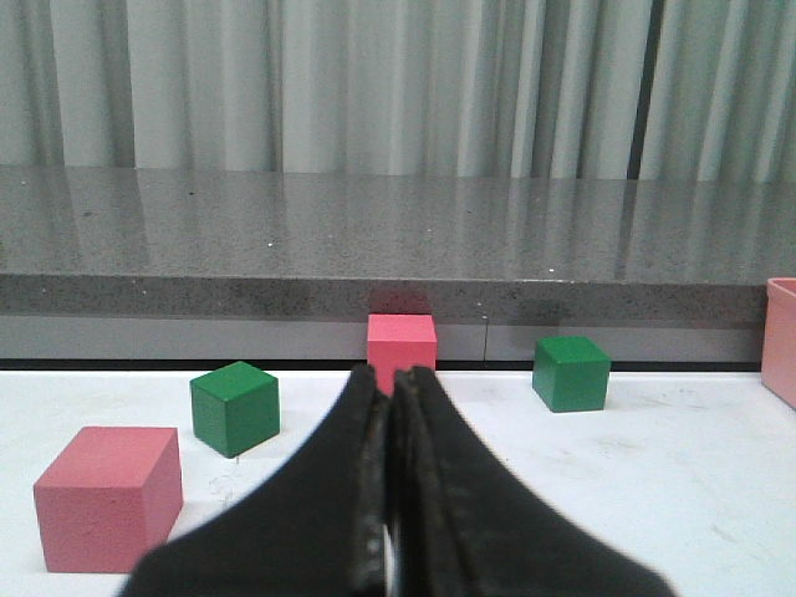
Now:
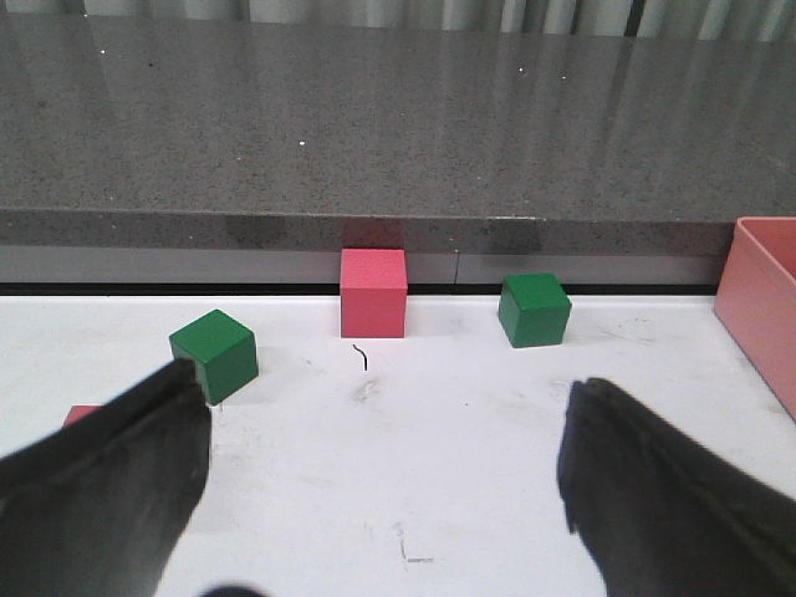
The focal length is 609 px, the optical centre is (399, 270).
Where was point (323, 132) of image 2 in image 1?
[350, 229]
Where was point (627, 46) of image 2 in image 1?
[631, 184]
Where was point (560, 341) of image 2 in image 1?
[601, 407]
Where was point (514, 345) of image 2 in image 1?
[552, 410]
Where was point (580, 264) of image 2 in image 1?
[613, 335]
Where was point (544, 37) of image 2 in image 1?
[552, 180]
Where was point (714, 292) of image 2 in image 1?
[758, 368]
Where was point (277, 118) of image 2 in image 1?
[307, 222]
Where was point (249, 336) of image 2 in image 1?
[272, 382]
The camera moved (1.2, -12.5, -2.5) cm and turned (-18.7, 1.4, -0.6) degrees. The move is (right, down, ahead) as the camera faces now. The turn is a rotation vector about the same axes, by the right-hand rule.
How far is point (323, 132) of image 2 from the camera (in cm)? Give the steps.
Match in image 1: (350, 229)
Lens distortion: small
With the camera's turn undone = (350, 229) rotated by (18.7, -1.4, 0.6) degrees = (332, 16)
Shift in y = 16 - 132 = -116 px
Pixels from centre = 16 - 270 = -254 px
Depth = (focal length * move down - pixels from centre * move ahead) / shift = (609 * (-12.5) - (-254) * (-2.5)) / (-116) = (-7612.5 - 635) / (-116) = -8247.5 / (-116) = 71.1 cm
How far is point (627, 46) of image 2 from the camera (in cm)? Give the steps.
Match in image 1: (631, 184)
Lens distortion: small
With the camera's turn undone = (631, 184) rotated by (18.7, -1.4, 0.6) degrees = (640, -32)
Shift in y = -32 - 46 = -78 px
Pixels from centre = -32 - 270 = -302 px
Depth = (focal length * move down - pixels from centre * move ahead) / shift = (609 * (-12.5) - (-302) * (-2.5)) / (-78) = (-7612.5 - 755) / (-78) = -8367.5 / (-78) = 107.3 cm
